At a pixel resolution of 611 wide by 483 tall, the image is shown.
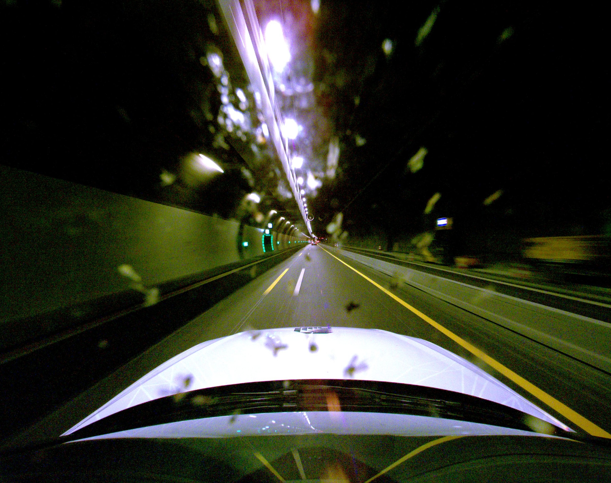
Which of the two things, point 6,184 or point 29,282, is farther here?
point 29,282

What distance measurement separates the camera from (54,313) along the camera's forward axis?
4.85 metres

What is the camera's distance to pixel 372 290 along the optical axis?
270 inches

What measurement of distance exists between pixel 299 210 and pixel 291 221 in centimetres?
1766

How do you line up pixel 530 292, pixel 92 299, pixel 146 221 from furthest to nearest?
pixel 146 221 → pixel 530 292 → pixel 92 299

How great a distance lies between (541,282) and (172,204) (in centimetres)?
1411

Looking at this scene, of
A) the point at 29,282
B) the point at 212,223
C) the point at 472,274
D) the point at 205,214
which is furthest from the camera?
the point at 212,223

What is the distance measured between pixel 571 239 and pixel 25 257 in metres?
14.8

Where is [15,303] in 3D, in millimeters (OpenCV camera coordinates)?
(-5868, 1238, 4563)

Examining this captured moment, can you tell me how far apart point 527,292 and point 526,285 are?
1.19 metres

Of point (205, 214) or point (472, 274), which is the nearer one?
point (472, 274)

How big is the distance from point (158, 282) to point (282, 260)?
10.2 m

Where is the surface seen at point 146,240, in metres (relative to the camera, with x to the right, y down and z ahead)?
(-6.02, 0.02, 8.45)

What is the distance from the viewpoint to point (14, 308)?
4.52 meters

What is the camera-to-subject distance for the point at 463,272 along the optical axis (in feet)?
34.2

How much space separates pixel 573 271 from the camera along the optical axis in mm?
7292

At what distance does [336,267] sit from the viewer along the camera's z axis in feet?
42.1

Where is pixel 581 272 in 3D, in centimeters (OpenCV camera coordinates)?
(845, 98, 711)

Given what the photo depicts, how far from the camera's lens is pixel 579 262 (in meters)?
7.35

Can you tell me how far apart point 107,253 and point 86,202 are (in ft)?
5.10

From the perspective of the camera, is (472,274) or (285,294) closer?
(285,294)

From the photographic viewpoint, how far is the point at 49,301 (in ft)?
16.8

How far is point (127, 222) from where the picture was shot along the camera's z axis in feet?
24.7
